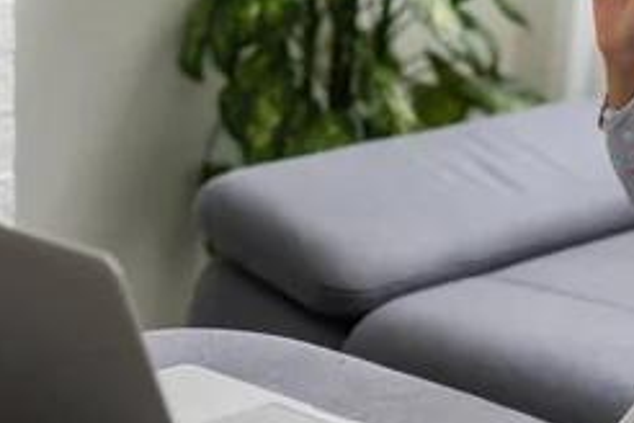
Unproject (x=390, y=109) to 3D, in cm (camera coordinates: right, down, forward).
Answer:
(10, -14, 315)

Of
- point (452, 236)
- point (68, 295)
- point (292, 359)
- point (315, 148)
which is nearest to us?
point (68, 295)

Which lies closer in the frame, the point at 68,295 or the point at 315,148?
the point at 68,295

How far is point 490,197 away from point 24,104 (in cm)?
79

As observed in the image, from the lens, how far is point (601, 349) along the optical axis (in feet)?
7.25

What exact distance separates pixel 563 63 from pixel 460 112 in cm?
30

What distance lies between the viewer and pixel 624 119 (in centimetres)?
203

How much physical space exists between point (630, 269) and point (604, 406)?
14.7 inches

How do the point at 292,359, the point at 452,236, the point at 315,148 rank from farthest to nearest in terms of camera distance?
1. the point at 315,148
2. the point at 452,236
3. the point at 292,359

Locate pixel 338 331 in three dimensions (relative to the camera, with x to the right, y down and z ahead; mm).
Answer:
(24, 129, 2440)

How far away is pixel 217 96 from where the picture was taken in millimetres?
3309

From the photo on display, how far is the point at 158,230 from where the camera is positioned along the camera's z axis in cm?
332

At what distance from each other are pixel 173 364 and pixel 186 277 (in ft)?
4.52

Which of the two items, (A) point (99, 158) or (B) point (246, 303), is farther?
(A) point (99, 158)

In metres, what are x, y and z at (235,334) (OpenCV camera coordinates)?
(-0.08, 0.11, 2.11)

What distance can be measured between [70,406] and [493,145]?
3.99ft

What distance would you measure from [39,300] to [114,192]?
1701mm

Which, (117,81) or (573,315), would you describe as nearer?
(573,315)

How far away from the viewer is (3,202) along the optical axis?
2.80m

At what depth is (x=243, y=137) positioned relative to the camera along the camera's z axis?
312 cm

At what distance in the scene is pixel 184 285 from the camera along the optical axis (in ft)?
11.1

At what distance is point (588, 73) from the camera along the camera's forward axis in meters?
3.48

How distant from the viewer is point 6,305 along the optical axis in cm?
159
